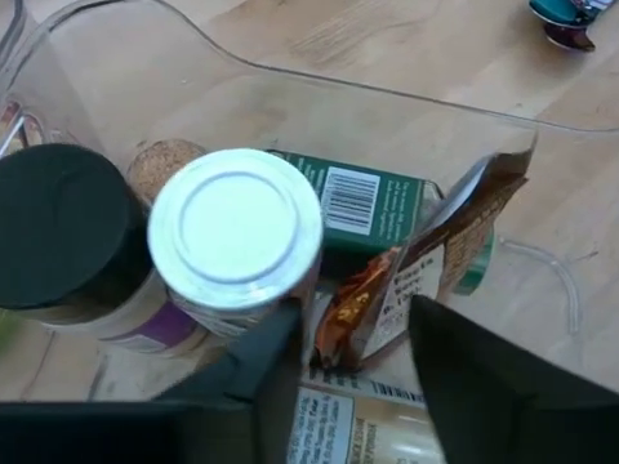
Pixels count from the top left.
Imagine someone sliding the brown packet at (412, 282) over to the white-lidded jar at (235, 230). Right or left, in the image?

left

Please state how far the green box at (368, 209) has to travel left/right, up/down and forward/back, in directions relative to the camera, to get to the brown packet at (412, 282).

0.6 cm to the right / 2.6 cm down / 5.7 cm back

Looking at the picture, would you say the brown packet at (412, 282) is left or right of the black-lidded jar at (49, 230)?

right

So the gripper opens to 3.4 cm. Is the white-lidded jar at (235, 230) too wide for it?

yes

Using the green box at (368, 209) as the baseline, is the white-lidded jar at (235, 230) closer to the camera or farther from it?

closer

